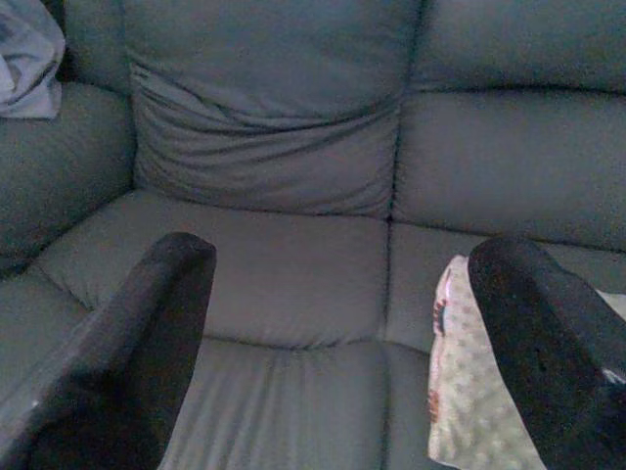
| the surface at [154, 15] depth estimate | 65.9 cm. |
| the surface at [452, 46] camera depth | 65.4 cm. |
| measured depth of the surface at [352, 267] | 63.6 cm. |
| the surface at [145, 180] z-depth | 80.5 cm. |
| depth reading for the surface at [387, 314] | 56.6 cm. |
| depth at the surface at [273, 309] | 56.4 cm. |
